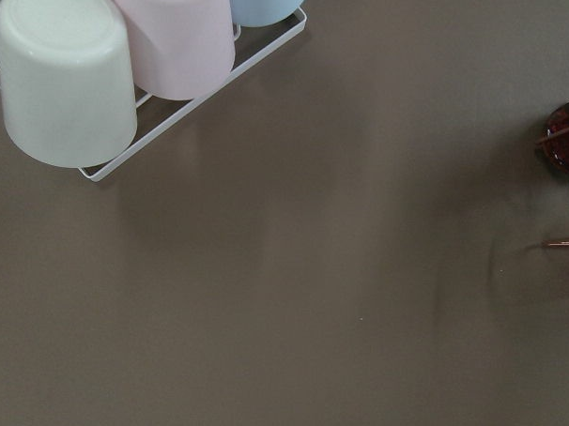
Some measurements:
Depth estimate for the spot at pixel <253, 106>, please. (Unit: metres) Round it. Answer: 0.37
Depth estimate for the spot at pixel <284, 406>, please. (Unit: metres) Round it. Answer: 0.35
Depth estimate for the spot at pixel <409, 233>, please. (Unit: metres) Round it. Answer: 0.37
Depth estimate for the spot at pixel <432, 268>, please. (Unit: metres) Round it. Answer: 0.37
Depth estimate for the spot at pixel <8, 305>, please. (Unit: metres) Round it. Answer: 0.33
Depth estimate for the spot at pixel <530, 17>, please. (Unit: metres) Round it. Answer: 0.41
